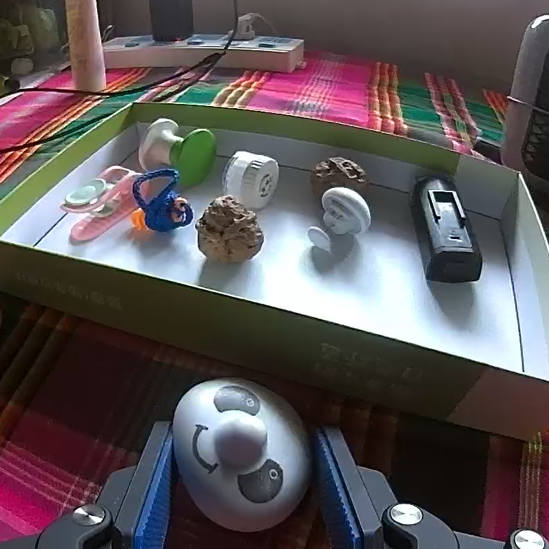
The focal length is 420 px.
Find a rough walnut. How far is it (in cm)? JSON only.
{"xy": [229, 238], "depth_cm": 16.6}
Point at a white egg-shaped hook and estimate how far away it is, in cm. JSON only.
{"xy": [242, 462], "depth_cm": 10.2}
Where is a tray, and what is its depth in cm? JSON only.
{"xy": [545, 293], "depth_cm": 14.1}
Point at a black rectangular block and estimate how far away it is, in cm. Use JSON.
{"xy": [446, 238], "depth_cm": 17.1}
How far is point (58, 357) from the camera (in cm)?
15.8
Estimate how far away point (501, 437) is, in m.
0.131
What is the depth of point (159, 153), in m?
0.219
